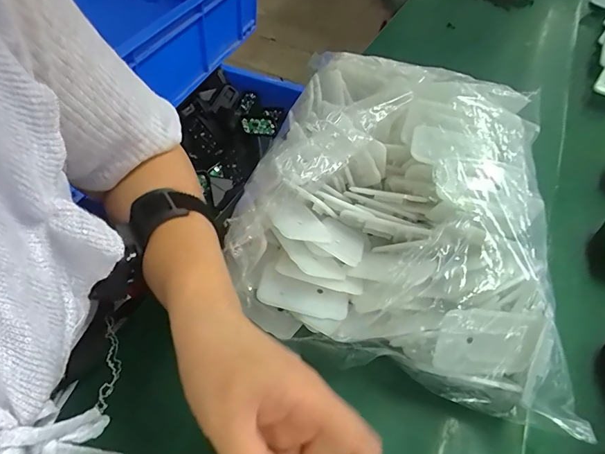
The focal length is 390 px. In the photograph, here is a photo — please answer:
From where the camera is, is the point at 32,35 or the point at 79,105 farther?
the point at 79,105

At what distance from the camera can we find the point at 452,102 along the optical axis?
321 mm

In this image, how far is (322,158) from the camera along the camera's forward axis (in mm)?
302

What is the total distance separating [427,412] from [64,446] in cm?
22.5

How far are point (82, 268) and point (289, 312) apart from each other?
142 mm

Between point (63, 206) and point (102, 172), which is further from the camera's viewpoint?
point (102, 172)

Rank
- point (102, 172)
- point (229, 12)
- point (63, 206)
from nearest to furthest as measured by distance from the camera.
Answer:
1. point (63, 206)
2. point (102, 172)
3. point (229, 12)

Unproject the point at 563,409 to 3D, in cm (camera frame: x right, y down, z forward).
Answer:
(16.1, 11.2, 24.2)

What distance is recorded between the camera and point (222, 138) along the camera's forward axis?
0.68 metres

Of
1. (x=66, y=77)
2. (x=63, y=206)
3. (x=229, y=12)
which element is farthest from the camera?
(x=229, y=12)

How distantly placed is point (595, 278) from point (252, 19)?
729 millimetres

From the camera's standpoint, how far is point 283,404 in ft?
0.61

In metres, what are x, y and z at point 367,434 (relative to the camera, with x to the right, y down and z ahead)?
(0.030, 0.096, 0.181)

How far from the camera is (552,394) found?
244 mm

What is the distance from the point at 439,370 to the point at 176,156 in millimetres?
262

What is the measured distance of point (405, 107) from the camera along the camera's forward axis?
1.115 feet

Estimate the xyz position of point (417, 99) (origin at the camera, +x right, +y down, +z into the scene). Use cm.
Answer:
(9.8, -11.0, 33.5)

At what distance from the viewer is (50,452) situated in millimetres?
165

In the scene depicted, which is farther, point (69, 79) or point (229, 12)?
point (229, 12)

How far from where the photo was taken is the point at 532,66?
58.1 cm

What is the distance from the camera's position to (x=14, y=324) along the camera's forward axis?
153mm

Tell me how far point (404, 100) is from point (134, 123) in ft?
0.70

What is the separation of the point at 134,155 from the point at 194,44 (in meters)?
0.47
